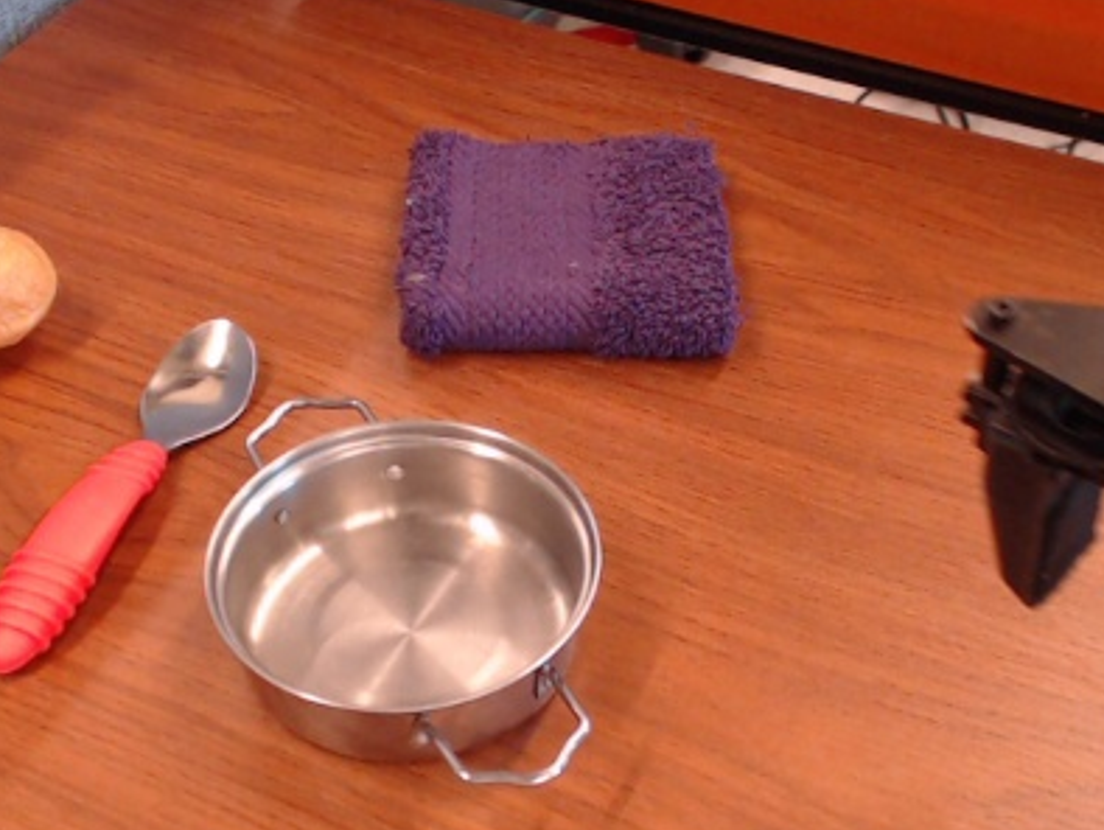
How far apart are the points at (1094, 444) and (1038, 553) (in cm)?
2.9
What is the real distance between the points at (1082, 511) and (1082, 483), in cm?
1.2
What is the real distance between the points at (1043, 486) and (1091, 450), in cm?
1.1
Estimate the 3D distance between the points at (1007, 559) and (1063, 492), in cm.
2.2
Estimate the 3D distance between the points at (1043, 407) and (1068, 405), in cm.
0.5
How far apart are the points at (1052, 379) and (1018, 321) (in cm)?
1.5
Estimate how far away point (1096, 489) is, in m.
0.360
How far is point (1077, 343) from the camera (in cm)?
32.1
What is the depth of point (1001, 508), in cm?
34.5
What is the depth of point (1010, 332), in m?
0.325
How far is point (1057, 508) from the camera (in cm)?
34.3
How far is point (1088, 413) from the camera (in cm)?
33.4
